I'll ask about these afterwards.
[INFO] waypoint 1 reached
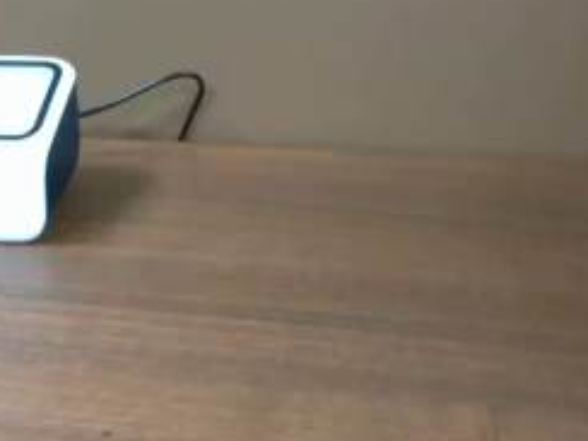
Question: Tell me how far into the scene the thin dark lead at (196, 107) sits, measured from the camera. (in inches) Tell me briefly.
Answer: About 24.5 inches from the camera.

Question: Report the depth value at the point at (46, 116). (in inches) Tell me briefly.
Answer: The camera is 19.5 inches from the point at (46, 116).

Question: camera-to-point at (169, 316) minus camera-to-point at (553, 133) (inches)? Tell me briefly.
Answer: Just about -7.1 inches.

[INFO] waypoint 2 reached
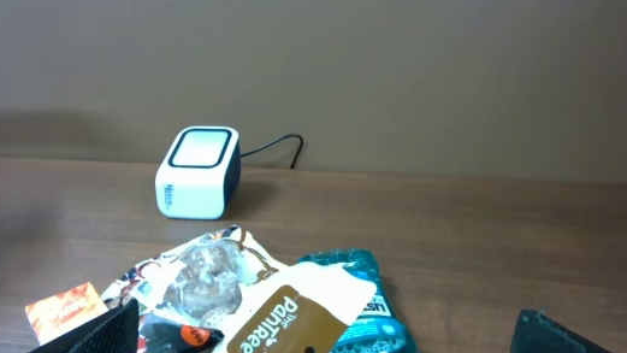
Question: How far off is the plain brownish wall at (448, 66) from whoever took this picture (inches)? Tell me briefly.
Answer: Roughly 21.3 inches.

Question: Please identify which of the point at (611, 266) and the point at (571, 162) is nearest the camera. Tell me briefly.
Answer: It's the point at (611, 266).

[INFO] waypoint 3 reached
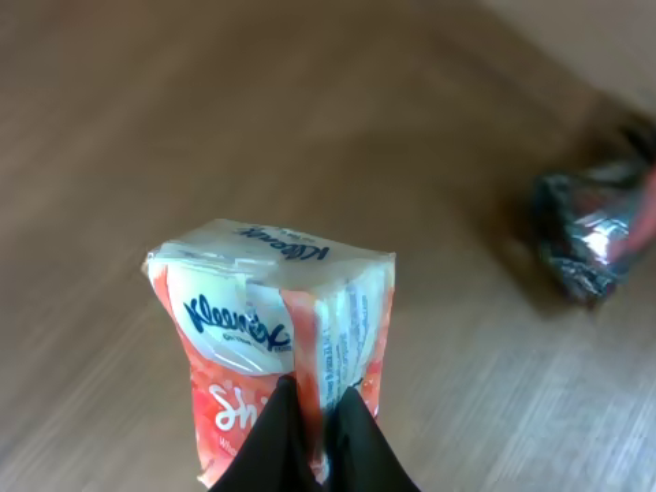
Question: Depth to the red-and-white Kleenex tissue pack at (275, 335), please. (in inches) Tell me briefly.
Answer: Its depth is about 3.3 inches.

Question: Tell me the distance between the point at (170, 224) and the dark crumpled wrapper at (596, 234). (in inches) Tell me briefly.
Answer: Somewhere around 8.2 inches.

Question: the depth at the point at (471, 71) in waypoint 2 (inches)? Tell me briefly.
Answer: Approximately 21.2 inches.

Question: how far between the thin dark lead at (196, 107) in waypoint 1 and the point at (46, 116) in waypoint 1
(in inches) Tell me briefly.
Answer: Approximately 6.1 inches.

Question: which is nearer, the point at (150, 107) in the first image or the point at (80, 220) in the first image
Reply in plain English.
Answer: The point at (80, 220) in the first image, by the look of it.

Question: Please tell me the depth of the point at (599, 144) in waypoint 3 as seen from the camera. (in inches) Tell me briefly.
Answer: 10.3 inches or so.

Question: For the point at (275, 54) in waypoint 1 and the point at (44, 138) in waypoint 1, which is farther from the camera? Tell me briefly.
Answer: The point at (275, 54) in waypoint 1 is further away.

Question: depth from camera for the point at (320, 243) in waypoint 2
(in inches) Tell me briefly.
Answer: Approximately 17.7 inches.

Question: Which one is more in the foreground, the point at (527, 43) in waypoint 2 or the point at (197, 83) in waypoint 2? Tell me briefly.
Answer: That's the point at (527, 43) in waypoint 2.

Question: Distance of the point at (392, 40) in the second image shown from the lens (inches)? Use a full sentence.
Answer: The camera is 21.2 inches from the point at (392, 40) in the second image shown.

